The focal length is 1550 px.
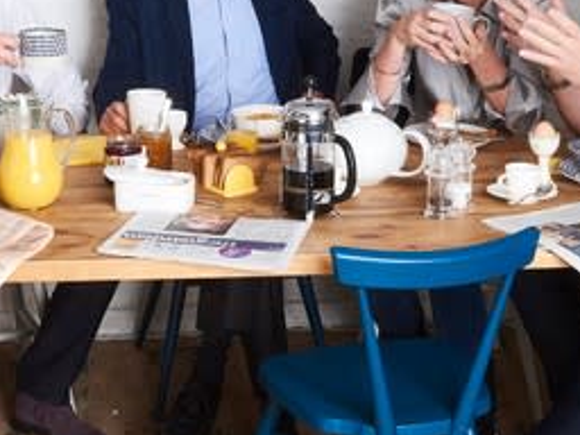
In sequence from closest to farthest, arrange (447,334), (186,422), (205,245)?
(205,245) < (447,334) < (186,422)

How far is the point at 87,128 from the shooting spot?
3573 mm

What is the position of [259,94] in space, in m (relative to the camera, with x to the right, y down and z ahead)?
(-0.07, -0.29, 3.57)

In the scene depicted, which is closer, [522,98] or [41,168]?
[41,168]

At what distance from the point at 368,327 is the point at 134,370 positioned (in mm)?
1550

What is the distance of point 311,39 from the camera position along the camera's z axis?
360 cm

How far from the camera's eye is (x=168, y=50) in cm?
349

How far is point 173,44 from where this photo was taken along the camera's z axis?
11.4ft

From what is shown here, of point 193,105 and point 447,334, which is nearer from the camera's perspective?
point 447,334

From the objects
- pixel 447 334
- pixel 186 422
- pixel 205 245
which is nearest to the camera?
pixel 205 245

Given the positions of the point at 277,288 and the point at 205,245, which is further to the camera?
the point at 277,288

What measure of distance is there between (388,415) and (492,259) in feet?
1.03

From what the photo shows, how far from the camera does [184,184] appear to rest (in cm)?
244

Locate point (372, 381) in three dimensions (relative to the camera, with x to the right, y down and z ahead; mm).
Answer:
(121, 241, 2296)

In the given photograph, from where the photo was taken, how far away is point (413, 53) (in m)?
3.32

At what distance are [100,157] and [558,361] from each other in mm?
966

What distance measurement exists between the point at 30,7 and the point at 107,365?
0.88m

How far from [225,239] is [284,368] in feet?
1.24

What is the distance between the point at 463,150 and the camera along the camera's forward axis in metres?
2.42

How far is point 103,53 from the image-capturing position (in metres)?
3.75

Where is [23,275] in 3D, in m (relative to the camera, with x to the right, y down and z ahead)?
(-0.38, 0.08, 2.20)

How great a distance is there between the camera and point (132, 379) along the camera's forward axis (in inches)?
143

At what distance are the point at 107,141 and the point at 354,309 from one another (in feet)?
4.50
